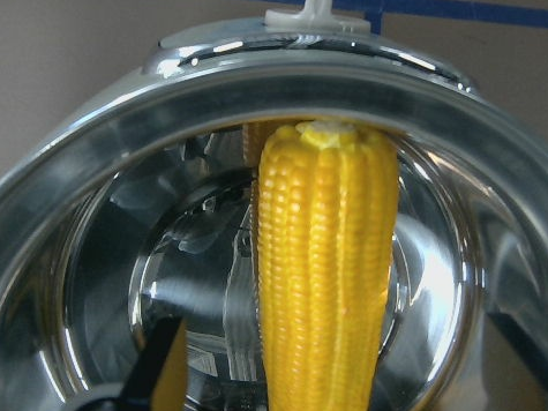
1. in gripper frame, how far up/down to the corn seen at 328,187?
up 38 millimeters
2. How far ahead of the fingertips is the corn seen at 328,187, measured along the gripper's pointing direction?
31 millimeters
